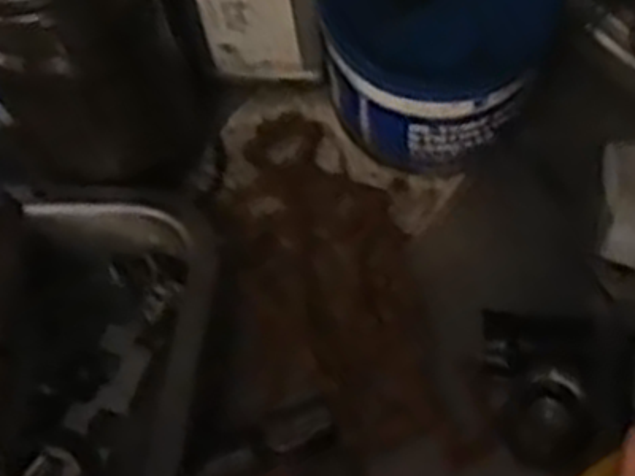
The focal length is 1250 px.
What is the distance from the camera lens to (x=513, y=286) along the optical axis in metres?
0.588

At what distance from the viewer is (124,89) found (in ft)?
1.765

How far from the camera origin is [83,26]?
0.479 m

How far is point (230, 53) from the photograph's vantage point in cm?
60.0

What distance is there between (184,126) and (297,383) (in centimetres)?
13.3

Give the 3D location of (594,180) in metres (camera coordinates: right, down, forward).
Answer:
(0.135, -0.028, 0.599)

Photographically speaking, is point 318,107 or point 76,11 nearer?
point 76,11

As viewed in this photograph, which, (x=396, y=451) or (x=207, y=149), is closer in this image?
(x=396, y=451)

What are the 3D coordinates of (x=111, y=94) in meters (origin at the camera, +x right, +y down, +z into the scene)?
(-0.085, -0.060, 0.534)

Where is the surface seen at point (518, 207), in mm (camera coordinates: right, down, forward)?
(96, -15, 592)

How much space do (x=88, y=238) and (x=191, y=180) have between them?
0.064 m

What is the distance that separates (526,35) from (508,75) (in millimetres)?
20

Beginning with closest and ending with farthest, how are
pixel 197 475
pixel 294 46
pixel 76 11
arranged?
pixel 76 11, pixel 197 475, pixel 294 46

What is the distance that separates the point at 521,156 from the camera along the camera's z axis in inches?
23.44

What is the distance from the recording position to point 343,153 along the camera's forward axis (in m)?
0.606

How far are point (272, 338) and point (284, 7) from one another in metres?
0.151

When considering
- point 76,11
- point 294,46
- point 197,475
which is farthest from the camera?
point 294,46

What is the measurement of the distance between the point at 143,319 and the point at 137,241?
3.5 centimetres

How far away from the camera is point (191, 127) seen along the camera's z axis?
1.986ft

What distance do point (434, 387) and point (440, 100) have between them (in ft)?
0.420

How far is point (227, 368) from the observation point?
0.574 meters

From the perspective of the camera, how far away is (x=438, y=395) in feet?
1.815
